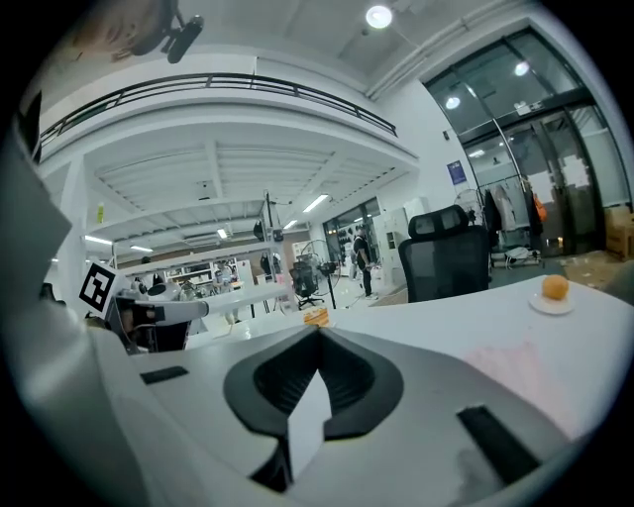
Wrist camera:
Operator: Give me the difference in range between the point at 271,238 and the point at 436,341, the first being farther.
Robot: approximately 1.03 m
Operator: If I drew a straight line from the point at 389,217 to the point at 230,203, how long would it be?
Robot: approximately 3.51 m
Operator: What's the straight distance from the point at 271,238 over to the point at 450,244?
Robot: approximately 1.33 m
